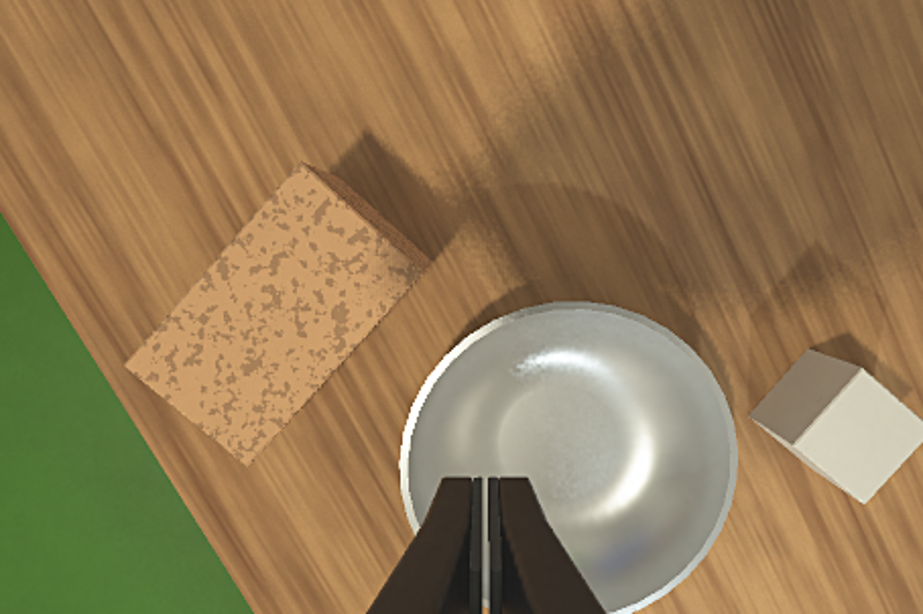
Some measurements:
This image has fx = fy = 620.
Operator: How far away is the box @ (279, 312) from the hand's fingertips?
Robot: 0.112m
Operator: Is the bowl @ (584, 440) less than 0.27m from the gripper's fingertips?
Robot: yes
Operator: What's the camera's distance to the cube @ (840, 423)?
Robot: 0.241m
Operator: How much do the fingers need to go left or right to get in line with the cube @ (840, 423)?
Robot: right: 0.138m
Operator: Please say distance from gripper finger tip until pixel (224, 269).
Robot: 0.126m
